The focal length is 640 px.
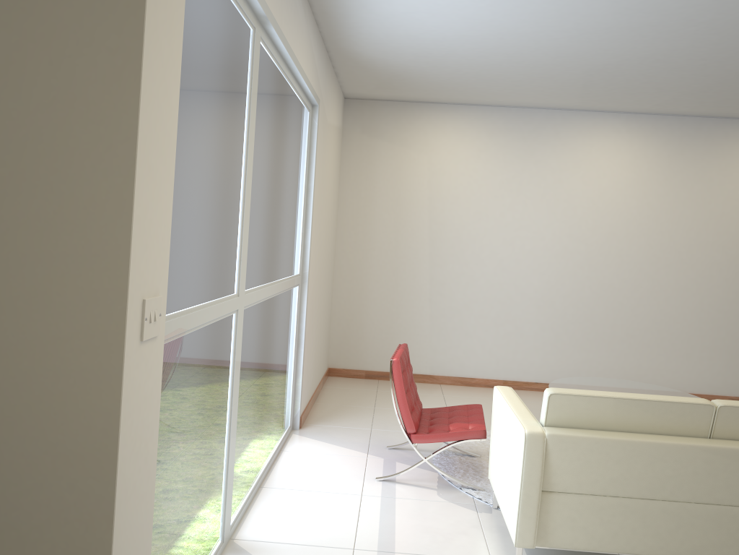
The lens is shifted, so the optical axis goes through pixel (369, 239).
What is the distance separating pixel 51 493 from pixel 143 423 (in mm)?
251

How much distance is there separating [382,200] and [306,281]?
233 centimetres

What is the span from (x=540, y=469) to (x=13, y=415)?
2297 mm

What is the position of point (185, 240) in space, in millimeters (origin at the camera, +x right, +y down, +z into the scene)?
(-679, 2, 2351)

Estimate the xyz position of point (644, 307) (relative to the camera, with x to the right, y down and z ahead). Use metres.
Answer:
(3.09, 0.76, 7.16)

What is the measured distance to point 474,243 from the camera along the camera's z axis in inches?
286

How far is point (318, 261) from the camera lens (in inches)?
230

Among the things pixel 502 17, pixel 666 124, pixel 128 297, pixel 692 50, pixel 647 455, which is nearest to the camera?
pixel 128 297

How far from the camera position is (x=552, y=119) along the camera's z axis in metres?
7.22

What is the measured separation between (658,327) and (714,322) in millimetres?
619

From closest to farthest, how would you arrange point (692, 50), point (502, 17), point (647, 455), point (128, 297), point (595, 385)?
point (128, 297)
point (647, 455)
point (502, 17)
point (692, 50)
point (595, 385)

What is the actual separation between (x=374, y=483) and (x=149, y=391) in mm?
2841

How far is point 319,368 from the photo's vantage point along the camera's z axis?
643cm

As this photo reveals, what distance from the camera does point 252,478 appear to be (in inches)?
151

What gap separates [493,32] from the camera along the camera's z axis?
4.81m

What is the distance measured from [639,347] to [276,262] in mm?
4829

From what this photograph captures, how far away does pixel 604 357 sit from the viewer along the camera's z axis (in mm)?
7183

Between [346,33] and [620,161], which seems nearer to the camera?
[346,33]

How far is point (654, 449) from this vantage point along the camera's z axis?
294 centimetres

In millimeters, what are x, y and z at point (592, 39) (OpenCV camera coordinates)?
(1680, -1510, 4821)

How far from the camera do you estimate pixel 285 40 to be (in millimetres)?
3663

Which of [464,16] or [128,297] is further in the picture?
[464,16]
